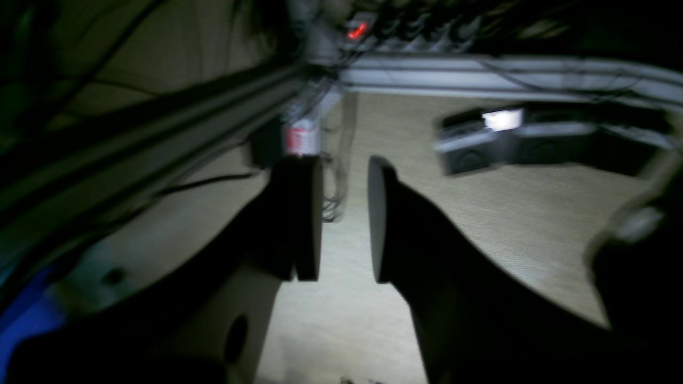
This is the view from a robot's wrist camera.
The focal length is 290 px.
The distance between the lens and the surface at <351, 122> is 0.64 meters.
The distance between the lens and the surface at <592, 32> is 0.40 meters.
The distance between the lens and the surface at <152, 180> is 0.25 meters.
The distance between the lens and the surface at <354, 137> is 0.65 meters.
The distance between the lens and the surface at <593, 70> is 0.41 meters.
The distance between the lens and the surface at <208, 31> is 0.70 meters.
